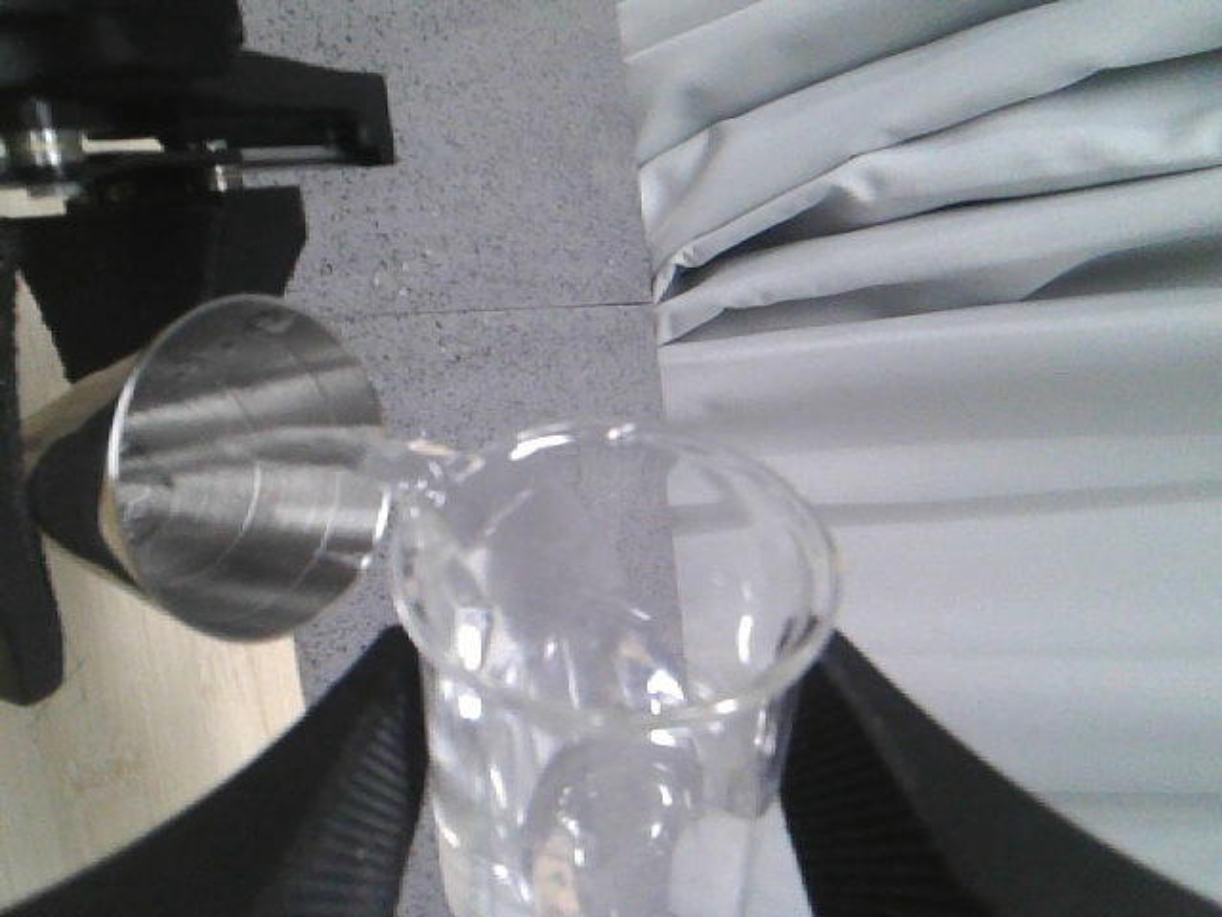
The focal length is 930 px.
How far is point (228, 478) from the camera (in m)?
0.133
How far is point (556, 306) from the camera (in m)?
0.481
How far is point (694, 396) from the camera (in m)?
0.577
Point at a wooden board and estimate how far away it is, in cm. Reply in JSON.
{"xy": [163, 707], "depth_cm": 25.8}
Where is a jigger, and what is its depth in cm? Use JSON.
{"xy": [193, 469], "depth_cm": 12.9}
